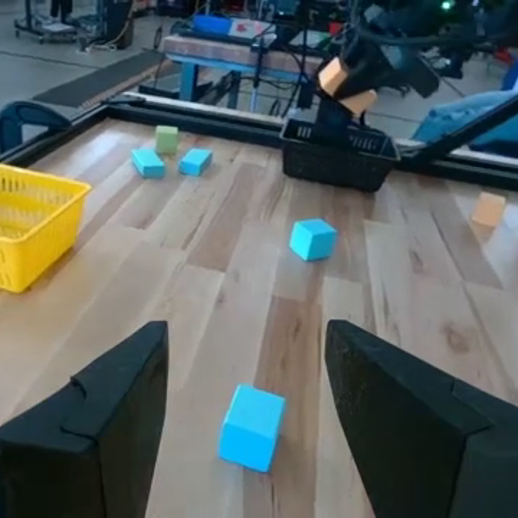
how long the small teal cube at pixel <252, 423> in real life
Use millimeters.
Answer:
41
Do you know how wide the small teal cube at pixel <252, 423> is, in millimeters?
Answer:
29
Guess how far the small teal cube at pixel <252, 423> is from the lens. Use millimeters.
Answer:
253
